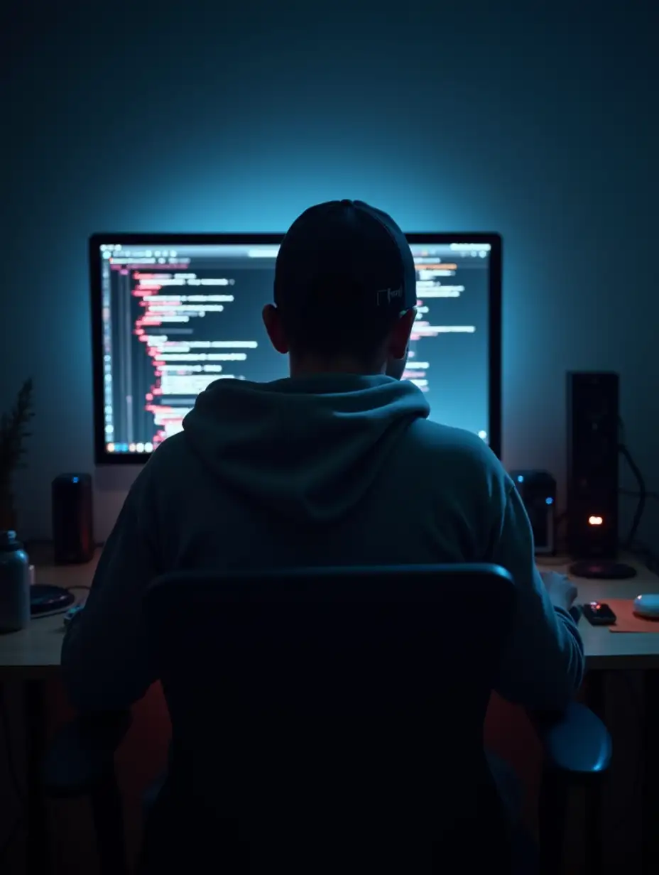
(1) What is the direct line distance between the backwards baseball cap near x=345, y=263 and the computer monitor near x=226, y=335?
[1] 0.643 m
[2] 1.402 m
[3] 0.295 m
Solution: 1
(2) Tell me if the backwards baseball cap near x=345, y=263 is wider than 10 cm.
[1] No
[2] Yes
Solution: 2
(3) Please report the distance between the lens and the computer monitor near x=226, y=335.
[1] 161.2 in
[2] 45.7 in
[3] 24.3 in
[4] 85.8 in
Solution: 4
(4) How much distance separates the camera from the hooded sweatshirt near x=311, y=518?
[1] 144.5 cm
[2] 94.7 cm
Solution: 1
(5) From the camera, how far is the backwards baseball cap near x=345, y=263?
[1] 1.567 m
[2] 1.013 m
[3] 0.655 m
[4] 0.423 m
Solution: 1
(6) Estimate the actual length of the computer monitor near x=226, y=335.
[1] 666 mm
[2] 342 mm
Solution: 1
